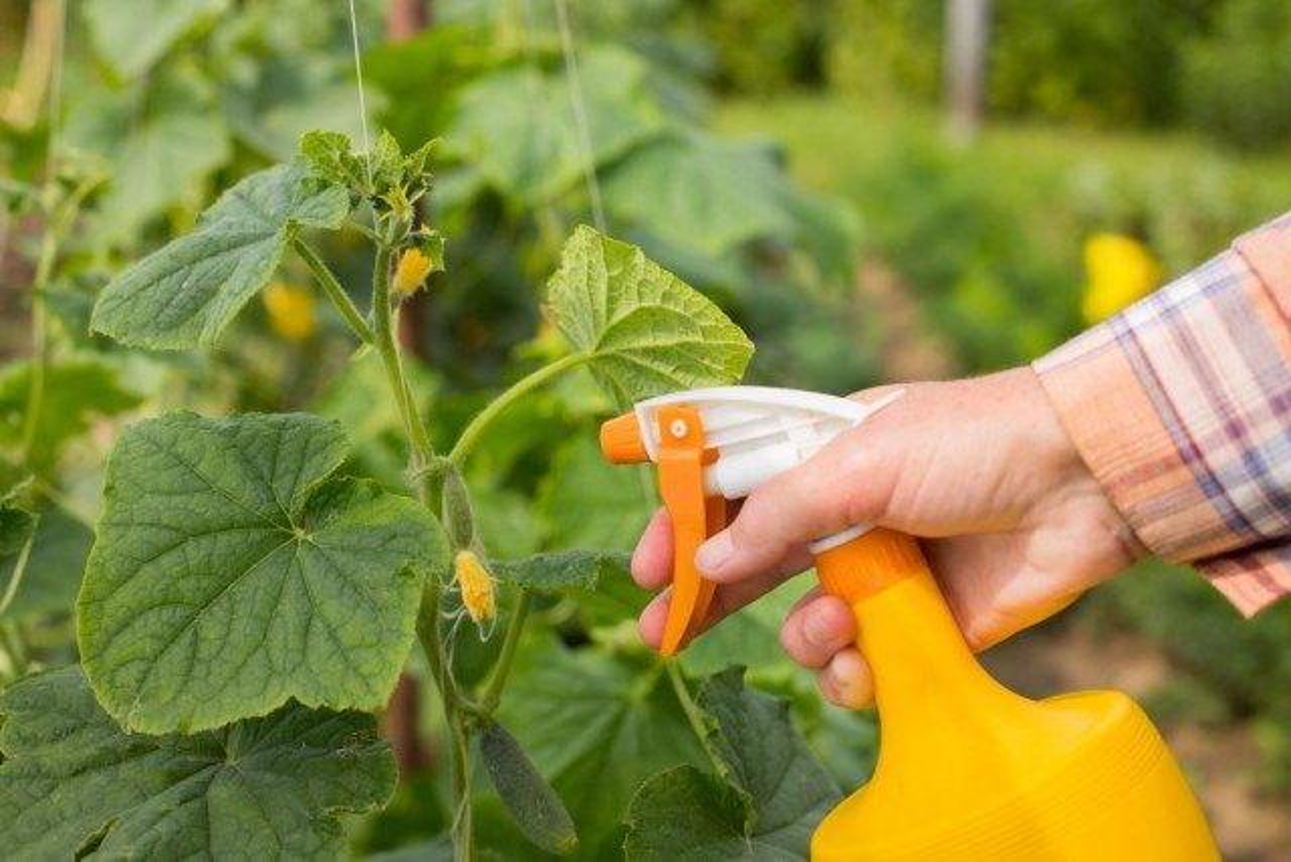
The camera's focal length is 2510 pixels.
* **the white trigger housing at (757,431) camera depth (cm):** 86.5
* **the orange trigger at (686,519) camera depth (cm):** 87.4
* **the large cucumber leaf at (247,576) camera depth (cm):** 85.3
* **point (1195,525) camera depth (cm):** 88.9
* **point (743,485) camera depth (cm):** 86.9
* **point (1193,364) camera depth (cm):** 87.4
